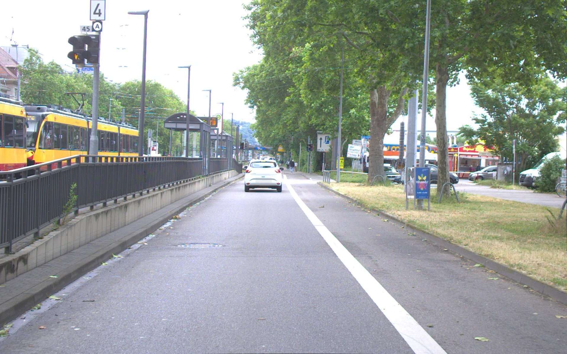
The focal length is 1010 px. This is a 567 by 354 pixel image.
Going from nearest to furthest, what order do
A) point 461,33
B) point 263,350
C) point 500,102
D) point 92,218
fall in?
point 263,350 < point 92,218 < point 461,33 < point 500,102

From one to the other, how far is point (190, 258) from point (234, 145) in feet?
187

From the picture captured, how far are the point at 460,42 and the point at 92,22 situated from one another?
19474mm

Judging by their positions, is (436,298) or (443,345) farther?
(436,298)

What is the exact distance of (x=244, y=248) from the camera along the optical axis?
58.2ft

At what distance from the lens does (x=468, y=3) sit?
126 ft

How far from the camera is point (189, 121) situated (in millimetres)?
47221

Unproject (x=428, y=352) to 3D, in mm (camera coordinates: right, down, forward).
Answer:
(1175, 1428, 8106)

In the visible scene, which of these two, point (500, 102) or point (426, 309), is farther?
point (500, 102)

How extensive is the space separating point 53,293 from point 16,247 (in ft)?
3.59

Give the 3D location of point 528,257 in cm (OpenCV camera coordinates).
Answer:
(362, 123, 1483)

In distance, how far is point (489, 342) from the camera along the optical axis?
857cm

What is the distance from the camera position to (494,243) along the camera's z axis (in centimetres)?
1736

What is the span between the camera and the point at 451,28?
31.9 metres

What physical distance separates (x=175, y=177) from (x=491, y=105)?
5128 centimetres

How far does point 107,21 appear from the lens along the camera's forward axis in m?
18.9

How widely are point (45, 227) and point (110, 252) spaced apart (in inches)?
90.9

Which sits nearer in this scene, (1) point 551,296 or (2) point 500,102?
(1) point 551,296

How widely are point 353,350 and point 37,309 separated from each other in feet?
11.6

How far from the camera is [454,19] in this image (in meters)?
35.9

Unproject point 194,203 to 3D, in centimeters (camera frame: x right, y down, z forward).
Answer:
(-275, 94, 3201)

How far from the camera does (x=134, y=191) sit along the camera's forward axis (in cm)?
2159

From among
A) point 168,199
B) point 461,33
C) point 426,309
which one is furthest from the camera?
point 461,33
